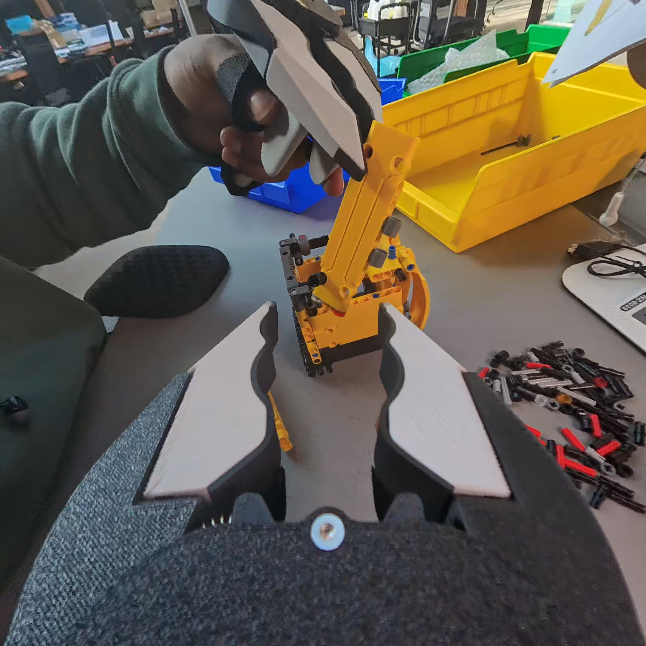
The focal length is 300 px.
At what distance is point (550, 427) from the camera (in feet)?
0.68

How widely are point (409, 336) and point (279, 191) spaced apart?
40.2 cm

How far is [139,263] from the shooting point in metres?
0.42

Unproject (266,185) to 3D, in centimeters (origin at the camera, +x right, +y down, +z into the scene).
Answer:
(-8.2, -20.0, 45.7)

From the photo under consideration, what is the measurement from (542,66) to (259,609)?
0.65 m

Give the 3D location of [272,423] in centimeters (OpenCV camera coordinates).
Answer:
(-1.3, 2.5, 7.6)

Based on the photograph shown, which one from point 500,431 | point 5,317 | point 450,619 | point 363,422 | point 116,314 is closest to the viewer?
point 450,619

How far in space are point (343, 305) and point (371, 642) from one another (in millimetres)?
142

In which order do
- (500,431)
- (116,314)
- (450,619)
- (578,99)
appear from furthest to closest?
(578,99) > (116,314) > (500,431) > (450,619)

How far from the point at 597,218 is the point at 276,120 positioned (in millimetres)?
389

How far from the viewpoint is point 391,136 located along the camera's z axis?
132mm

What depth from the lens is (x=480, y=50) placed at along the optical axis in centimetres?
47.8

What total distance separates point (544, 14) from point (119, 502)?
6.18 m

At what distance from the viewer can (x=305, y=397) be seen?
0.26 meters

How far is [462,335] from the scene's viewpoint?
0.27m

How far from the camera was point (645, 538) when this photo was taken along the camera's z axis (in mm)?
159

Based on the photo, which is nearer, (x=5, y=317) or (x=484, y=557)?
(x=484, y=557)

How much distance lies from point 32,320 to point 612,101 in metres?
0.68

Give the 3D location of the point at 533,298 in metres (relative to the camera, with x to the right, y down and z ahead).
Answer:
(0.203, -0.023, 0.288)

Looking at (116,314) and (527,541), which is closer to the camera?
(527,541)

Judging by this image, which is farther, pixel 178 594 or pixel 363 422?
pixel 363 422

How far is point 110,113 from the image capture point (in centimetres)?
24.9

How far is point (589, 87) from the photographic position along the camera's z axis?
0.40m
